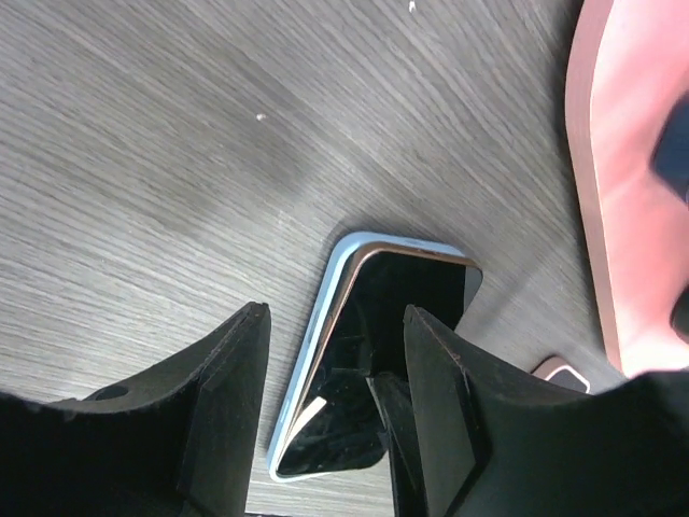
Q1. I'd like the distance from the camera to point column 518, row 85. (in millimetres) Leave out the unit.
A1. 199

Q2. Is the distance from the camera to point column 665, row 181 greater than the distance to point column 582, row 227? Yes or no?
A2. No

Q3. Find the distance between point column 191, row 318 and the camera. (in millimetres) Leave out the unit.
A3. 193

